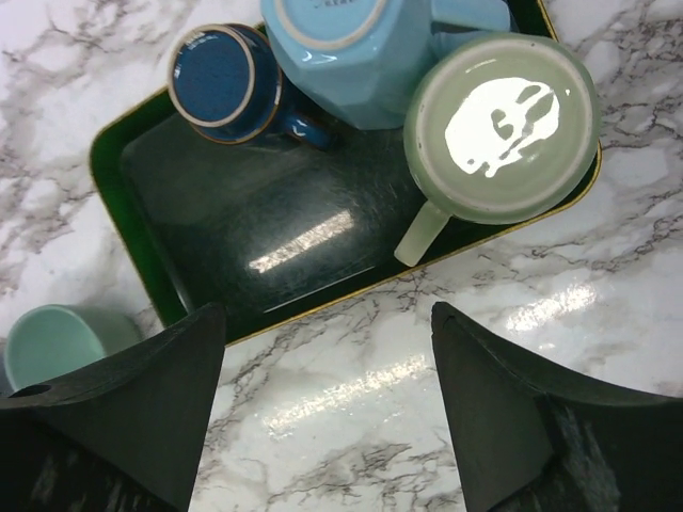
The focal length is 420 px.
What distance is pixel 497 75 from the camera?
174 millimetres

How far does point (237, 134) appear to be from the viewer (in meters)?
0.226

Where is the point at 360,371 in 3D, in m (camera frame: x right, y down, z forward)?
(0.012, 0.084, 0.311)

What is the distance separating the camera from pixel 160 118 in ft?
1.011

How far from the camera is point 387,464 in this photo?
1.046 feet

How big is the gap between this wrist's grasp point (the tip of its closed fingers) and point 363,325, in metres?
0.160

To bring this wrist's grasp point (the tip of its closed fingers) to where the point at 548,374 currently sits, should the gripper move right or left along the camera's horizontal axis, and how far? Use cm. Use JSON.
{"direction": "right", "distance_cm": 4.7}

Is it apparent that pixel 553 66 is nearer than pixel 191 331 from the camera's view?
No

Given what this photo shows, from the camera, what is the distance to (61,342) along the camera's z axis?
339 millimetres

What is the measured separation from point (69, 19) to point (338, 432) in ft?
1.246

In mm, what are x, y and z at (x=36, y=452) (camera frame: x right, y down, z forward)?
(-43, 27, 58)

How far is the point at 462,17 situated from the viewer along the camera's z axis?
0.619ft

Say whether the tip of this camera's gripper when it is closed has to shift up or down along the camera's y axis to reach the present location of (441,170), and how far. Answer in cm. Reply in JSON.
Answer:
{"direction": "up", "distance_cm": 5.9}

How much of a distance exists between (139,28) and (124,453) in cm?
32.6

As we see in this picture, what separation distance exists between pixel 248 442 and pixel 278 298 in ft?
0.428

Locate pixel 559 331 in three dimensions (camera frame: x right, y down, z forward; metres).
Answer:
(0.142, 0.048, 0.273)

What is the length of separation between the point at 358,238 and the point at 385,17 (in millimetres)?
153

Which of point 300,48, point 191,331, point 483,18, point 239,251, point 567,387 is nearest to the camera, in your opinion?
point 567,387

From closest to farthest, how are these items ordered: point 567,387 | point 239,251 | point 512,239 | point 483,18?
1. point 567,387
2. point 483,18
3. point 512,239
4. point 239,251

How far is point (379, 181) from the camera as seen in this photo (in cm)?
28.2

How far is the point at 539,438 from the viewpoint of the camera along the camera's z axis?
6.8 centimetres

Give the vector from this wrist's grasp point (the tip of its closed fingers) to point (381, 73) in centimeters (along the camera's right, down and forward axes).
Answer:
(2.2, -9.9, 3.0)

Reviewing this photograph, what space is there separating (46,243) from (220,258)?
170 mm

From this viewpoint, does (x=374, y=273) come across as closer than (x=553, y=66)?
No

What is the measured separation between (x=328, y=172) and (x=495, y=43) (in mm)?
141

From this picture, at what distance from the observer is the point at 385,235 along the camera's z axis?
0.286 metres
